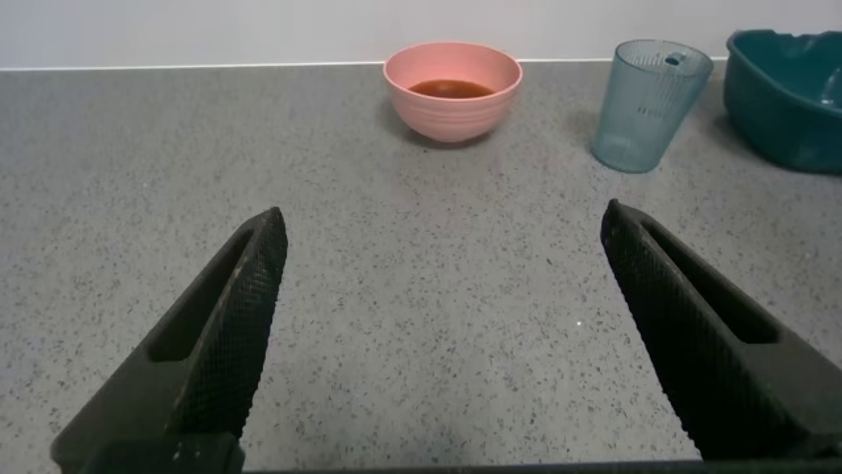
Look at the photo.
- the pink bowl, width
Give it in inches. Leave out the unit.
= 4.8
- Which of the liquid or the pink bowl is the shorter distance from the camera?
= pink bowl
